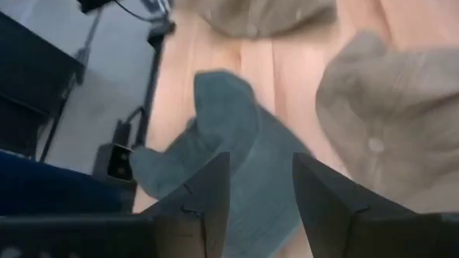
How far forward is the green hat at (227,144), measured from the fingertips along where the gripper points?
Roughly 13.1cm
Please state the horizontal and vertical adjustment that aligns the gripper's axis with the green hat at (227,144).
2.3cm left; 5.6cm down
